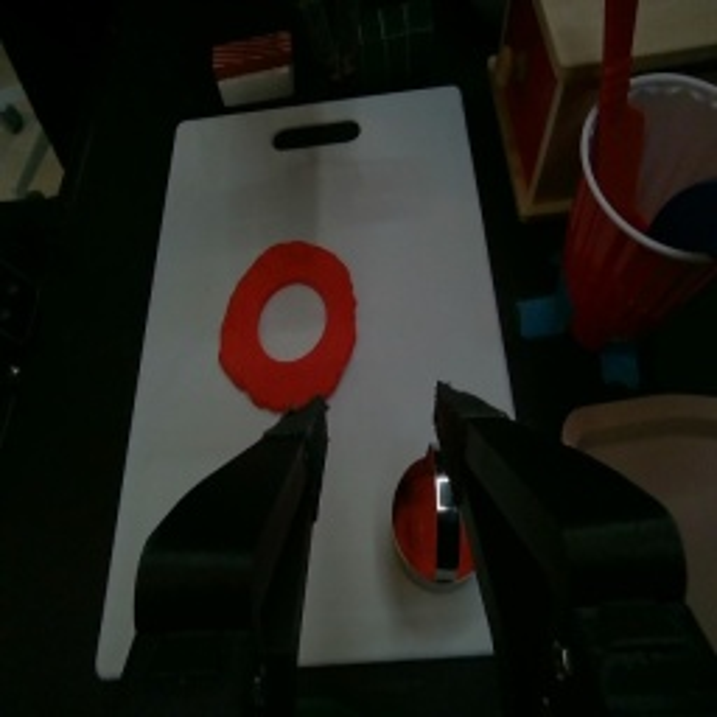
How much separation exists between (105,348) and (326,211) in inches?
7.94

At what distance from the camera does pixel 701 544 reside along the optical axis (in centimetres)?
26.3

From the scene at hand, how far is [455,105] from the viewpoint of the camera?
424 millimetres

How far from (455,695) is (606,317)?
0.20 m

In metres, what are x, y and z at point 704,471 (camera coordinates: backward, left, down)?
(-0.279, -0.222, 0.054)

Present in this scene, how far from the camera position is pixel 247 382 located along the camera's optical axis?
0.32m

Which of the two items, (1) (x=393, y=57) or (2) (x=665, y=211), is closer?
(2) (x=665, y=211)

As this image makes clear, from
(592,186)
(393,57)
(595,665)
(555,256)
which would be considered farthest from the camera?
(393,57)

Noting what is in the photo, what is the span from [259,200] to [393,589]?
0.896ft

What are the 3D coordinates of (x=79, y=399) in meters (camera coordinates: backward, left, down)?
(-0.339, 0.216, 0.023)

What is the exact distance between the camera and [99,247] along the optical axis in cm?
39.7

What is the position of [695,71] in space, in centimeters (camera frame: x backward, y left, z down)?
(-27.7, -21.5, -13.7)

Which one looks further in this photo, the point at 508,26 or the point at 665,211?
the point at 508,26

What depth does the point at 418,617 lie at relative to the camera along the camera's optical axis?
258 millimetres

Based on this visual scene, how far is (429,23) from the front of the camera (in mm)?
418

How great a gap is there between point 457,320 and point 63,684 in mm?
315

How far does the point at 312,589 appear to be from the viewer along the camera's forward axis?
10.62 inches

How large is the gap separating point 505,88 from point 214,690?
1.423 ft

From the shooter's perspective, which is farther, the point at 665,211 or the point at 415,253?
the point at 415,253

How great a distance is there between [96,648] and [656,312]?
37.5 cm

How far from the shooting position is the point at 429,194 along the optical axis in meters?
0.38

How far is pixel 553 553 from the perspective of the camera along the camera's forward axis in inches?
2.98

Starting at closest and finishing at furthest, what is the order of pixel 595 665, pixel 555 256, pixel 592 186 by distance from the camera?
pixel 595 665 < pixel 592 186 < pixel 555 256
